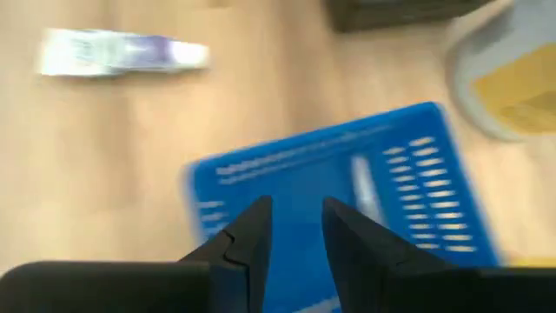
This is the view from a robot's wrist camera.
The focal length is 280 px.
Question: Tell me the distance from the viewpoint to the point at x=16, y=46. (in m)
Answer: about 0.185 meters

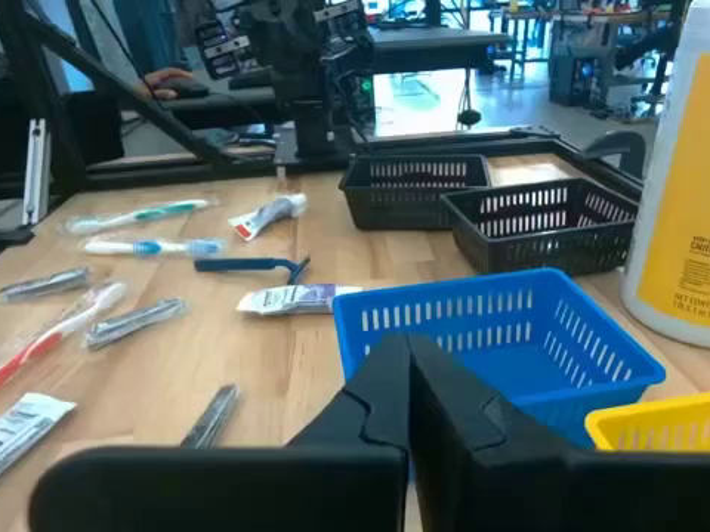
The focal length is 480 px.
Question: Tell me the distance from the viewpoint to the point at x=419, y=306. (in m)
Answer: about 0.310 meters

